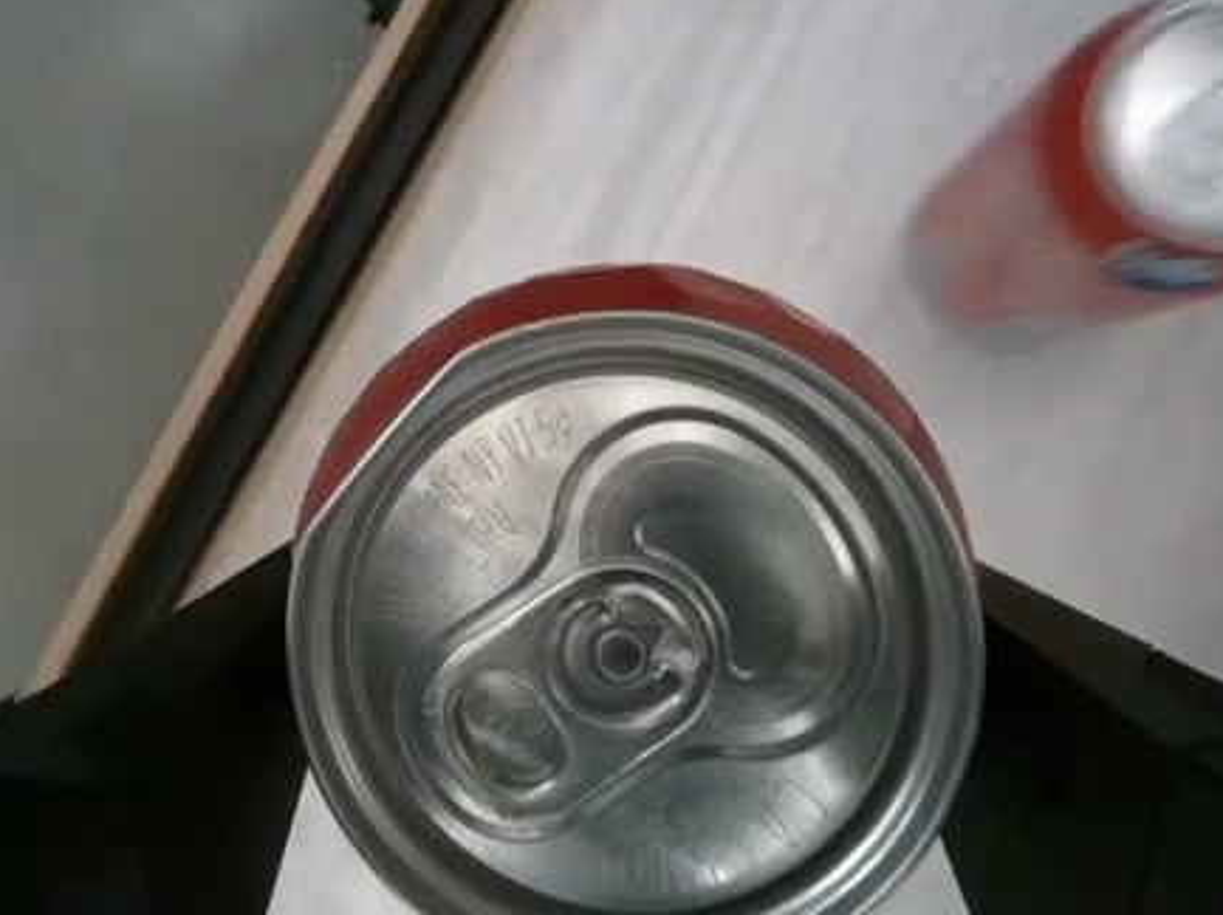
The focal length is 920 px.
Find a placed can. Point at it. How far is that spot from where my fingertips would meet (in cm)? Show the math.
Where the fingertips would meet: at (581, 575), depth ~ 11.0 cm
Placed can: at (636, 636), depth ~ 7.7 cm
Forward = object depth - fingertip depth = 7.7 - 11.0 = -3.3 cm
Right of the fingertips ~ 0.2 cm
Down from the fingertips ~ 0.0 cm
Total distance = sqrt(forward**2 + right**2 + down**2) = sqrt((-3.3)**2 + 0.2**2 + 0.0**2) = 3.3 cm
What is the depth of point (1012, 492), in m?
0.29
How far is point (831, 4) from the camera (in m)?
0.31
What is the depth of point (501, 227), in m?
0.33
